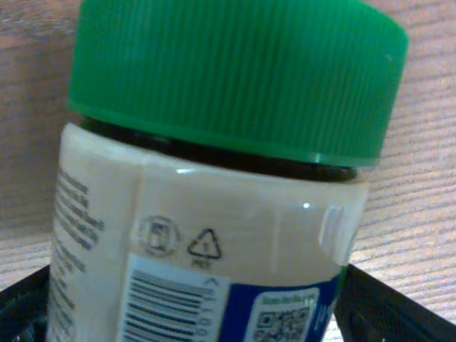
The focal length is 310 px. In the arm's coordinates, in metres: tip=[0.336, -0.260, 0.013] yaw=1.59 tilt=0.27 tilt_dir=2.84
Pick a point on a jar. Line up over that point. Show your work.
Jar: at (205, 238)
Spot straight below the gripper: (191, 250)
Error right in the picture ≈ -0.001 m
Error up in the picture ≈ 0.030 m
Picture right, in the arm's axes = (cos(yaw), sin(yaw)) = (cos(1.59), sin(1.59)) = (-0.019, 1.000)
Picture up, in the arm's axes = (-sin(yaw), cos(yaw)) = (-1.000, -0.019)
Move = error right * picture right + error up * picture up = -0.001 * (-0.019, 1.000) + 0.030 * (-1.000, -0.019) = (-0.030, -0.002) m
New position = tip + move = (0.336, -0.260) + (-0.030, -0.002) = (0.306, -0.262) m
Length of the move = sqrt((-0.030)^2 + (-0.002)^2) = 0.030 m
Lined up already (within 0.02 m)? 0.030 >= 0.02, so no
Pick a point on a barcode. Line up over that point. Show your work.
Barcode: at (168, 304)
Spot straight below the gripper: (191, 250)
Error right in the picture ≈ -0.008 m
Error up in the picture ≈ 0.017 m (measured parallel to the ground, though from here the point appears below the landing spot)
Picture right, in the arm's axes = (cos(yaw), sin(yaw)) = (cos(1.59), sin(1.59)) = (-0.019, 1.000)
Picture up, in the arm's axes = (-sin(yaw), cos(yaw)) = (-1.000, -0.019)
Move = error right * picture right + error up * picture up = -0.008 * (-0.019, 1.000) + 0.017 * (-1.000, -0.019) = (-0.017, -0.008) m
New position = tip + move = (0.336, -0.260) + (-0.017, -0.008) = (0.319, -0.268) m
Length of the move = sqrt((-0.017)^2 + (-0.008)^2) = 0.019 m
Lined up already (within 0.02 m)? 0.019 < 0.02, so yes
